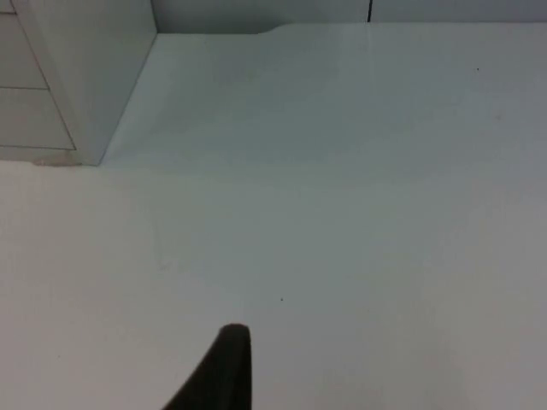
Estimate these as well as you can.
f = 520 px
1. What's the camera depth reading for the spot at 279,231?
approx. 499 millimetres
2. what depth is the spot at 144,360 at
approx. 415 millimetres
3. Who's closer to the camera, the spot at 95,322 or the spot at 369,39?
the spot at 95,322
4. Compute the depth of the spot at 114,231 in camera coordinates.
approx. 503 millimetres
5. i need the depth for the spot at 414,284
approx. 456 millimetres
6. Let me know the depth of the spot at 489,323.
approx. 430 millimetres
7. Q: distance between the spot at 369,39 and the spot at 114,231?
approx. 439 millimetres
